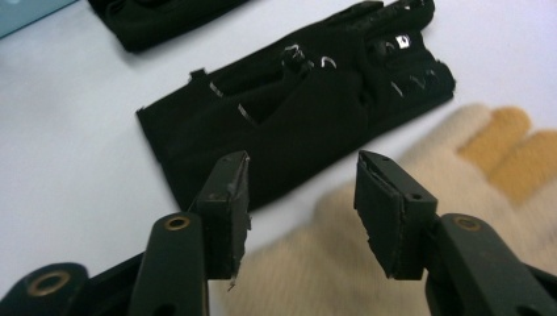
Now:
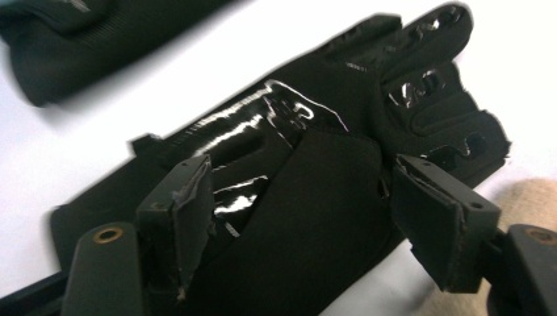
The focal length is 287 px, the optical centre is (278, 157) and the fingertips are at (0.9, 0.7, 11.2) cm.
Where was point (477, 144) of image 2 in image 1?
[432, 79]
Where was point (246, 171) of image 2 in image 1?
[269, 95]
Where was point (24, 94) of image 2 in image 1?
[118, 41]
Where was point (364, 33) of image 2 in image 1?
[356, 11]
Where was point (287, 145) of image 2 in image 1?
[298, 77]
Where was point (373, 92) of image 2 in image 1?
[359, 45]
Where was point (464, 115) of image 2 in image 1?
[424, 61]
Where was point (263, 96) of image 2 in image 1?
[282, 50]
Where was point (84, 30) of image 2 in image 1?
[159, 3]
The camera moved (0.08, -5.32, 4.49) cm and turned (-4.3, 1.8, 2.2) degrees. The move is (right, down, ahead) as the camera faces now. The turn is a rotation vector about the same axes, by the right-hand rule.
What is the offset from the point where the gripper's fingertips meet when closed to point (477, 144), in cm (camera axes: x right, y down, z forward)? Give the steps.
Same point in image 1: (432, 79)
Lens distortion: small
With the camera's turn undone = (432, 79) rotated by (4.3, -1.8, -2.2) degrees = (421, 51)
Shift in y = 51 - 144 = -93 px
Pixels from centre = 51 - 157 = -106 px
Depth = (focal length × move down - pixels from centre × move ahead) / shift = (287 × (-5.32) - (-106) × 4.49) / (-93) = (-1526.84 - (-475.94)) / (-93) = -1050.9 / (-93) = 11.3 cm
Right of the camera ≈ 8.0 cm
Down from the camera ≈ -0.5 cm
From the fingertips = (right, down, depth) - fingertips = (8.0, -0.5, 11.3) - (0.9, 0.7, 11.2) = (7.1, -1.2, 0.1) cm
Is that point where the fingertips would close? no
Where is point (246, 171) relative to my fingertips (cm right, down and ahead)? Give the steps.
Same point in image 1: (269, 95)
Lens distortion: small
With the camera's turn undone = (269, 95) rotated by (4.3, -1.8, -2.2) degrees = (257, 73)
Shift in y = 73 - 171 = -98 px
Pixels from centre = 73 - 157 = -84 px
Depth = (focal length × move down - pixels from centre × move ahead) / shift = (287 × (-5.32) - (-84) × 4.49) / (-98) = (-1526.84 - (-377.16)) / (-98) = -1149.68 / (-98) = 11.7 cm
Right of the camera = (x - centre x) × depth / focal length = (246 - 278) × 11.7 / 287 = -1.3 cm
Down from the camera = (y - centre y) × depth / focal length = (171 - 157) × 11.7 / 287 = 0.6 cm
From the fingertips = (right, down, depth) - fingertips = (-1.3, 0.6, 11.7) - (0.9, 0.7, 11.2) = (-2.2, -0.1, 0.5) cm
Is that point where the fingertips would close? maybe
